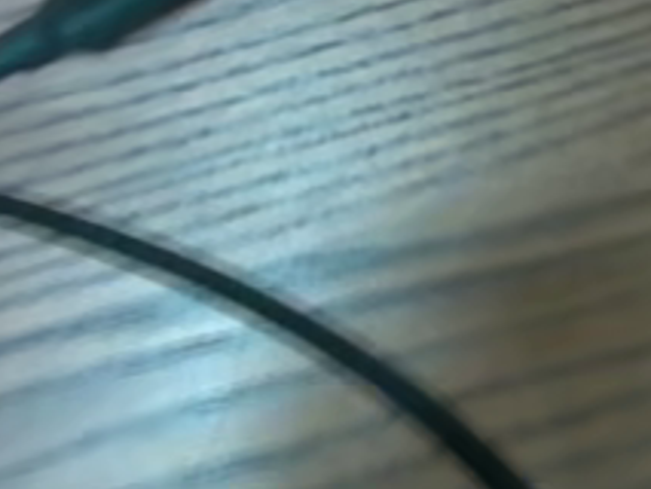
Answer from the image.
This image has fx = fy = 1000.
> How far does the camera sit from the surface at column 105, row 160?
About 0.182 m
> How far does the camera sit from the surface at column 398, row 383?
About 0.177 m
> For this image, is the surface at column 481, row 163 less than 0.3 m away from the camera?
Yes
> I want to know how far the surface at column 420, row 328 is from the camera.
About 0.176 m
